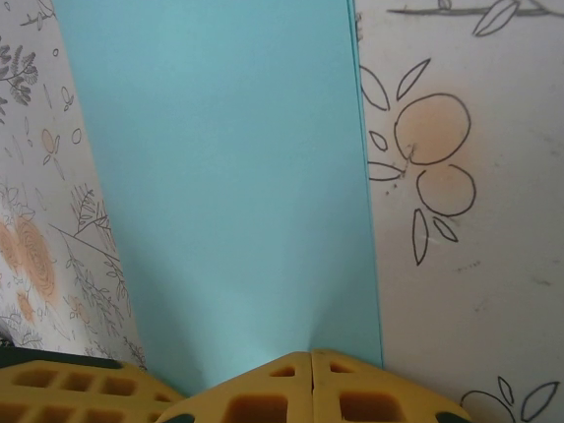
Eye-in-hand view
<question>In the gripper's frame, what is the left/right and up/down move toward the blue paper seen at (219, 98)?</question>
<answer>22 mm left and 60 mm up</answer>
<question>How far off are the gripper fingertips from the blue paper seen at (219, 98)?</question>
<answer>about 67 mm</answer>
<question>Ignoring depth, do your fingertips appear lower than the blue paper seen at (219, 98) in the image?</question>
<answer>yes</answer>
